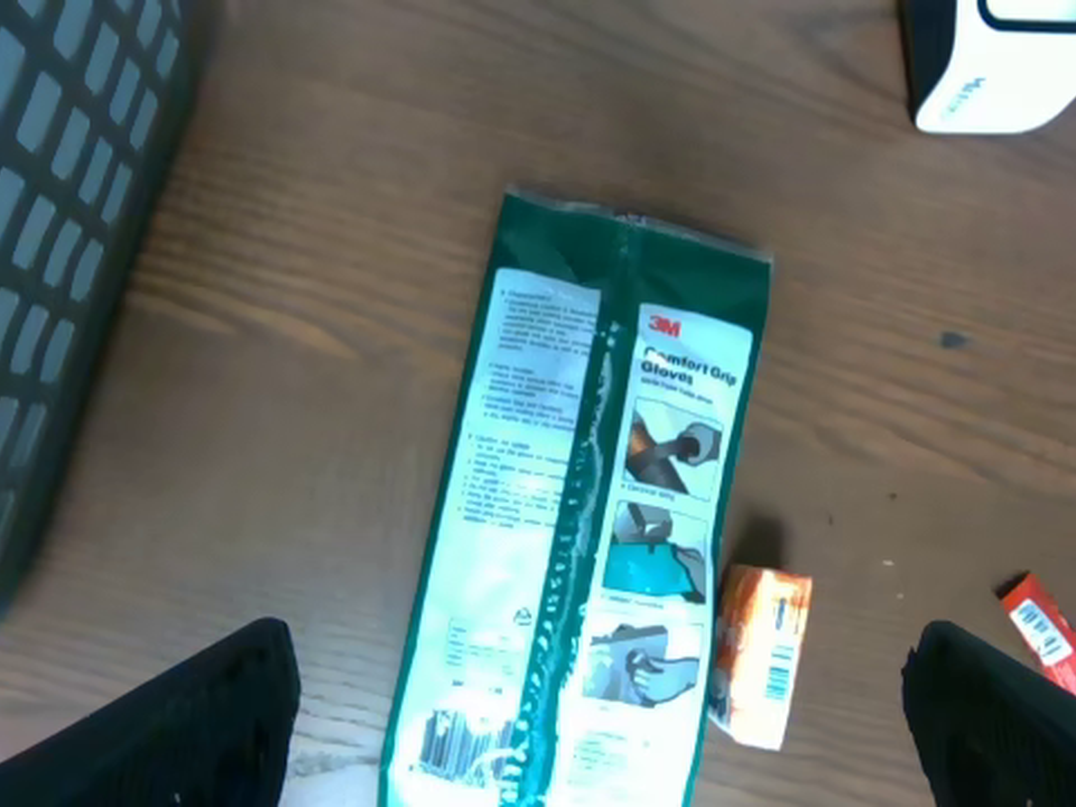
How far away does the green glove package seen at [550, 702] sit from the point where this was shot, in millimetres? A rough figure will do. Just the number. 311
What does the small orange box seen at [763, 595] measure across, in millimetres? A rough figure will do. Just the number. 35
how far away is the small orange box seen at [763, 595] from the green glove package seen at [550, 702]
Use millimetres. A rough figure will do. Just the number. 104
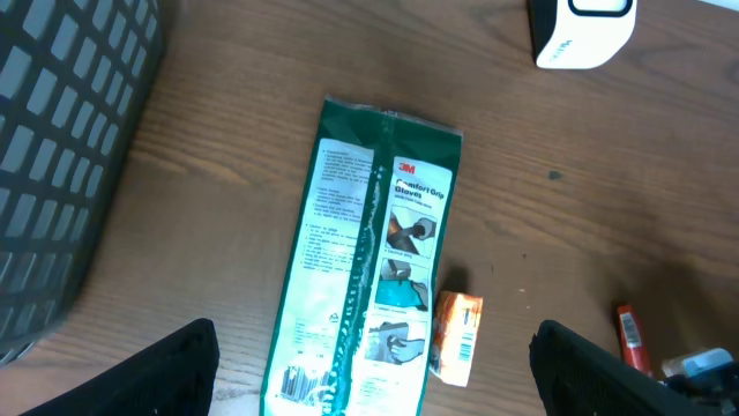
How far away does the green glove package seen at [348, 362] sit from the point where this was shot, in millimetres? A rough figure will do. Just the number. 310
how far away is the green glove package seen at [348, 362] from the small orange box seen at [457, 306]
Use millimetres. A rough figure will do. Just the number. 104
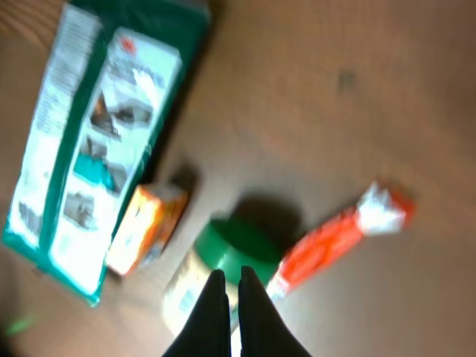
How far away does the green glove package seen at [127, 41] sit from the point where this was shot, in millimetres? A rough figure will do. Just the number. 269
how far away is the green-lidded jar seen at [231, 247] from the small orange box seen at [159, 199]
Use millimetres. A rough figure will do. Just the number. 77
